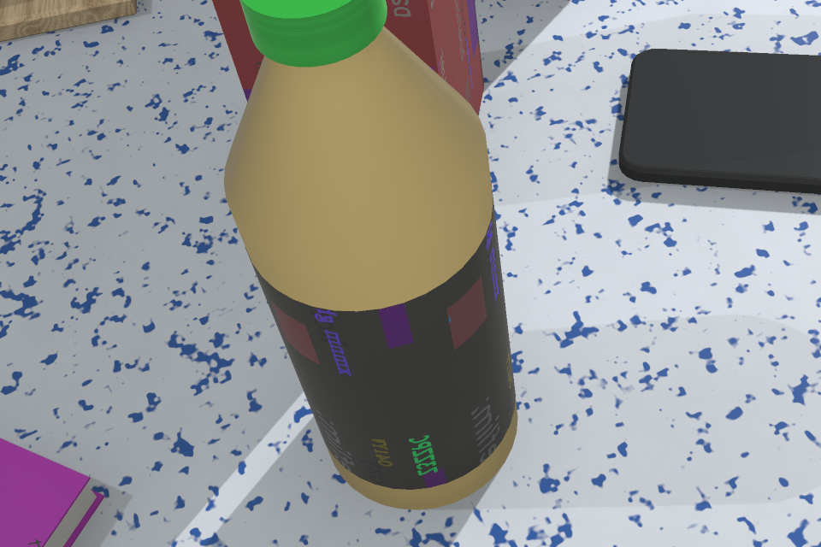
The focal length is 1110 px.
Next: the bottle at (376, 249) or the point at (298, 393), which is closer to the camera?
bottle at (376, 249)
quick check: the point at (665, 160) or the point at (56, 2) closer to cam?
point at (665, 160)
I'd like to know the distance between the point at (665, 160) and the bottle at (376, 249). Use centimetres.
20.3
The point at (232, 532) vs the point at (406, 272), which is nearer the lens?
point at (406, 272)
Quick one: depth of the point at (497, 176) in centimetres?
44.1
What's the depth of the point at (818, 546) in this frame in centimetres?
33.4
Report the point-to-point distance between the point at (232, 532) and the point at (497, 176). Use centimetres.
17.3
